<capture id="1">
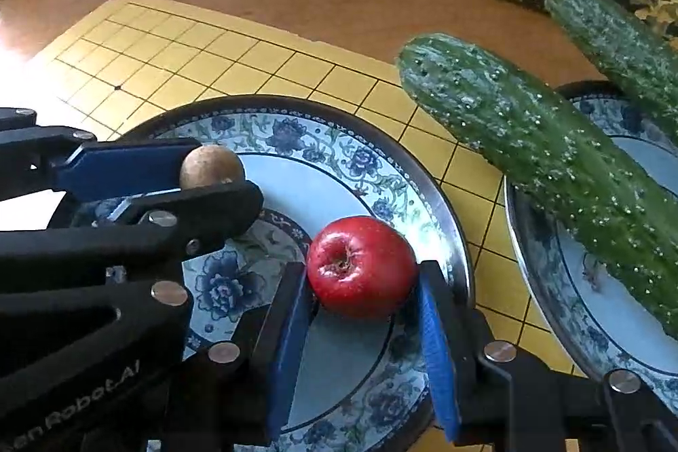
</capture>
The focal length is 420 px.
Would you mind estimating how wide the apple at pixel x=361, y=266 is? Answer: around 31 mm
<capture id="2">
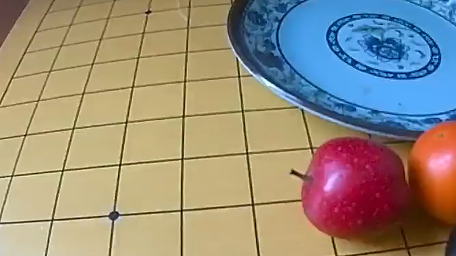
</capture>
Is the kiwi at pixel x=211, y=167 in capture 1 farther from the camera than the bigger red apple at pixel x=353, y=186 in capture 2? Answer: yes
